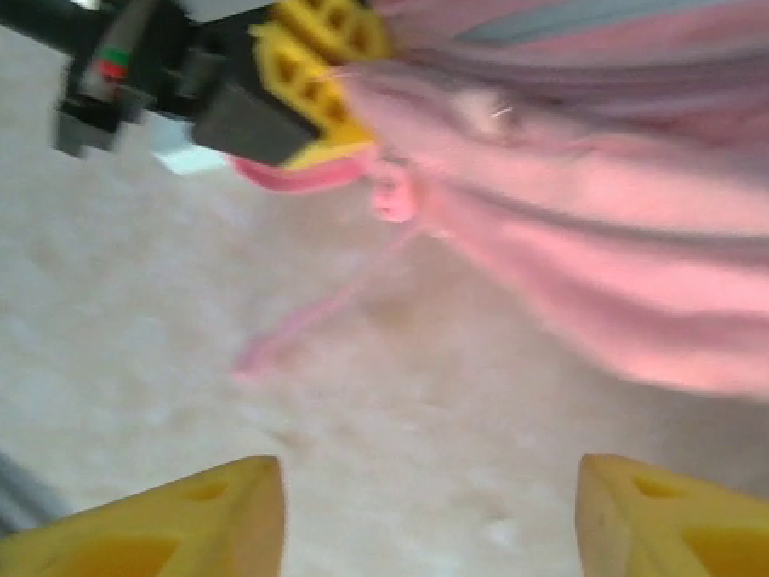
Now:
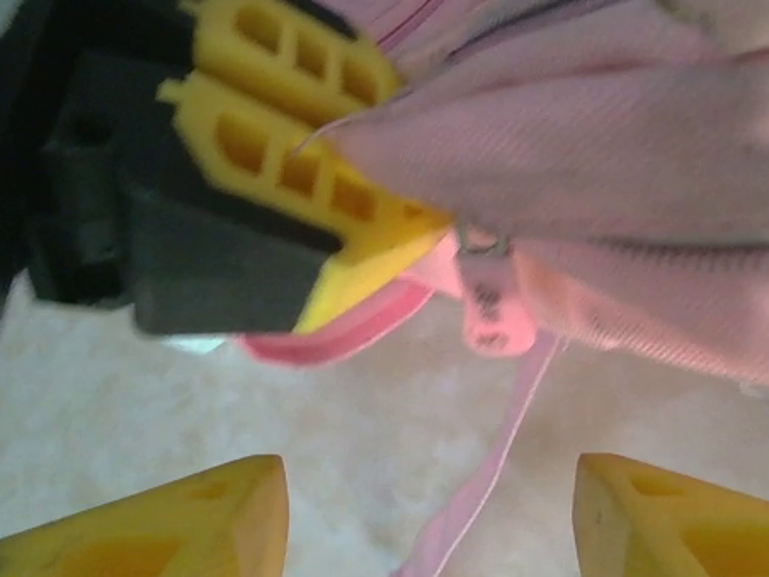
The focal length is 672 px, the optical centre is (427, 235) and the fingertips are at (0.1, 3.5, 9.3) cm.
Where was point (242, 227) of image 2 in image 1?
[274, 112]
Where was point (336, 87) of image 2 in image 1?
[346, 39]
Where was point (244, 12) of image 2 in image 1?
out of view
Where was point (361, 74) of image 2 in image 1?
[365, 33]
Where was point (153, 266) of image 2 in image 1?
[221, 116]
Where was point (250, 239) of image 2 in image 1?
[276, 118]
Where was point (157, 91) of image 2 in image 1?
[248, 27]
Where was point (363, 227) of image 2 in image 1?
[337, 126]
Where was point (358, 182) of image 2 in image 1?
[341, 101]
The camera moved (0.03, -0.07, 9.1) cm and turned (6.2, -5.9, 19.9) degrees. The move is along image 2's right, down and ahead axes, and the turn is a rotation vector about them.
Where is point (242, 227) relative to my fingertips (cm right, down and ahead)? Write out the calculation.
Match in image 1: (274, 112)
Lens distortion: small
With the camera's turn undone = (274, 112) rotated by (-6.2, 5.9, -19.9) degrees = (326, 232)
Disparity in x = 326 − 242 = 84 px
Pixels from centre = 326 − 427 = -101 px
Depth = (focal length × move right − pixels from centre × move ahead) / disparity = (672 × 0.03 − (-101) × 9.1) / 84 = (20.16 − (-919.1)) / 84 = 939.26 / 84 = 11.2 cm
Right of the camera = (x − centre x) × depth / focal length = (242 − 427) × 11.2 / 672 = -3.1 cm
Down from the camera = (y − centre y) × depth / focal length = (227 − 235) × 11.2 / 672 = -0.1 cm
From the fingertips = (right, down, depth) − fingertips = (-3.1, -0.1, 11.2) − (0.1, 3.5, 9.3) = (-3.2, -3.6, 1.9) cm
Would closing now pinch that exact spot? no
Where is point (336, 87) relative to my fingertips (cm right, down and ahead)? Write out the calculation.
Match in image 1: (346, 39)
Lens distortion: small
With the camera's turn undone = (346, 39) rotated by (-6.2, 5.9, -19.9) degrees = (368, 142)
Disparity in y = 142 − 87 = 55 px
Pixels from centre = 142 − 235 = -93 px
Depth = (focal length × move down − pixels from centre × move ahead) / disparity = (672 × (-0.07) − (-93) × 9.1) / 55 = (-47.04 − (-846.3)) / 55 = 799.26 / 55 = 14.5 cm
Right of the camera = (x − centre x) × depth / focal length = (336 − 427) × 14.5 / 672 = -2.0 cm
Down from the camera = (y − centre y) × depth / focal length = (87 − 235) × 14.5 / 672 = -3.2 cm
From the fingertips = (right, down, depth) − fingertips = (-2.0, -3.2, 14.5) − (0.1, 3.5, 9.3) = (-2.1, -6.7, 5.2) cm
Would closing now pinch that exact spot? no
